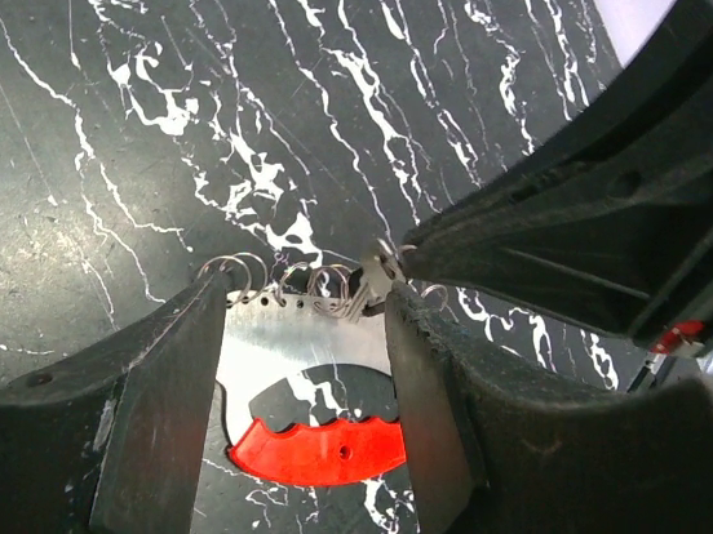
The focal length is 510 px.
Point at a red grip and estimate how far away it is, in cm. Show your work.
Pixel: (341, 450)
Opposite edges: (316, 428), (317, 486)
Apparent size = sqrt((317 - 316)**2 + (486 - 428)**2) = 58 px
Physical size ~ 2.5 cm
Depth = focal length * physical size / apparent size = 510 * 2.5 / 58 = 22.0 cm
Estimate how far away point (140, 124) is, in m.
0.22
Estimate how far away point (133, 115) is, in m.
0.22
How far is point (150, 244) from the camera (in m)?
0.22
